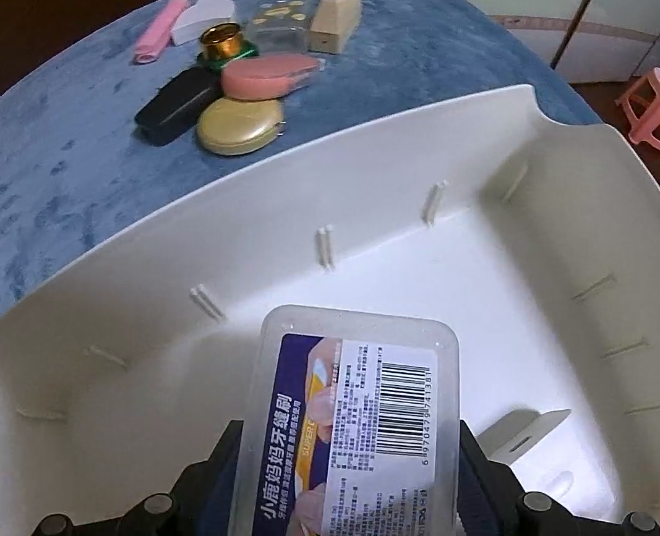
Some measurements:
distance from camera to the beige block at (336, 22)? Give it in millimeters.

About 234 millimeters from the camera.

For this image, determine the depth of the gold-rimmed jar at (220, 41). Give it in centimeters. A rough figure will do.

Around 21 centimeters.

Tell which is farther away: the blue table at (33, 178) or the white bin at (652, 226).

It's the blue table.

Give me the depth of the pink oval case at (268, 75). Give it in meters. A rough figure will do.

Somewhere near 0.21 meters.

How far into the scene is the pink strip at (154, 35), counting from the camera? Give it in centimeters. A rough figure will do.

That's 26 centimeters.

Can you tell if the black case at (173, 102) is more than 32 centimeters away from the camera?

no

